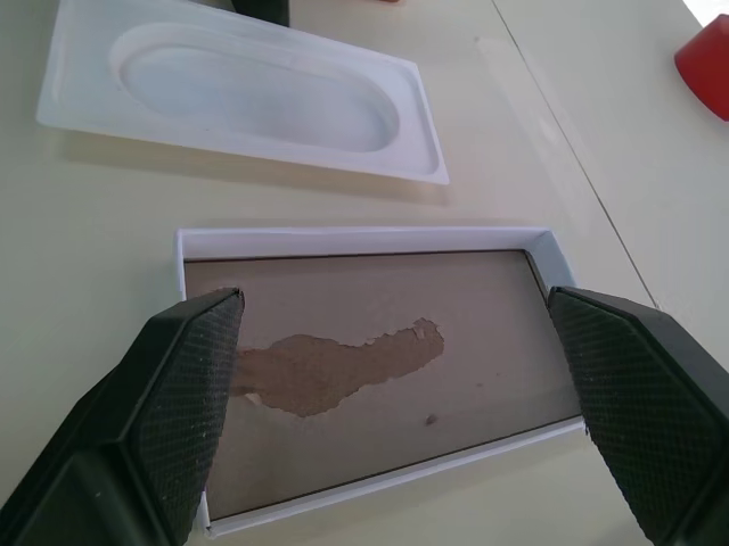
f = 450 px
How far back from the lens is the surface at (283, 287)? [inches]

7.1

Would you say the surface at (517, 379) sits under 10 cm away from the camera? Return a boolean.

false

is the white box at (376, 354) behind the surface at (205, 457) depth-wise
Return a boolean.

true

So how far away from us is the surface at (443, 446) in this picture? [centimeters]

17.8

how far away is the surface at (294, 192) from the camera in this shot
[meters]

0.208

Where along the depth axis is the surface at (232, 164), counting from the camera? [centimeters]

20.2

